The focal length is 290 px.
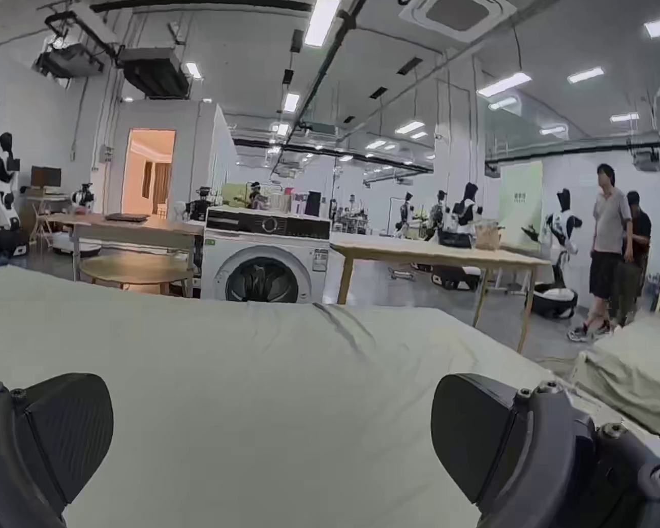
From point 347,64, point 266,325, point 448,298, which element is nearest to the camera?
point 266,325

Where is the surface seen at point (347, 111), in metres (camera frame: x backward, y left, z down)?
(-8.459, -0.736, -4.854)

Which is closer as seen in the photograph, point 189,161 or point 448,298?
point 448,298

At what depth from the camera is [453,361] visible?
64.3cm

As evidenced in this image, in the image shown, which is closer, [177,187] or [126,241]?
[126,241]

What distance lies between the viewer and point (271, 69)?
23.334 ft

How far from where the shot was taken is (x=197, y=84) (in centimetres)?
701.3

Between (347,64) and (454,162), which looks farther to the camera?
(347,64)

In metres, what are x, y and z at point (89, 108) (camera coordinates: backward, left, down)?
(-3.782, 4.727, -3.112)

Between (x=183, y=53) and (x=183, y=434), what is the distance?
28.209 feet

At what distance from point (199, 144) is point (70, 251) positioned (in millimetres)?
3720

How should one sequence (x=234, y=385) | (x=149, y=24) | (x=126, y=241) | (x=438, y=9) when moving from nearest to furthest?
1. (x=234, y=385)
2. (x=126, y=241)
3. (x=438, y=9)
4. (x=149, y=24)

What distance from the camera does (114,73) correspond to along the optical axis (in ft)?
12.872

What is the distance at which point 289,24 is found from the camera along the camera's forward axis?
16.331ft

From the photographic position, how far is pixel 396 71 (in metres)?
7.023

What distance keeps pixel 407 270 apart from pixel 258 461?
5178 millimetres

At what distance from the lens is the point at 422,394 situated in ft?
1.634

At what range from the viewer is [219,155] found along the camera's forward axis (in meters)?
6.345

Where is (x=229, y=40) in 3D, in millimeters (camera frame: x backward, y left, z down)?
(-5491, 2289, -5630)

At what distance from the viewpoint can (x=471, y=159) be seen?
605.1 centimetres

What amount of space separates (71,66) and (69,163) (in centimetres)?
203.3

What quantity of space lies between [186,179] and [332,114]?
5.265 metres

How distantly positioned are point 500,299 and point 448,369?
384.3 cm
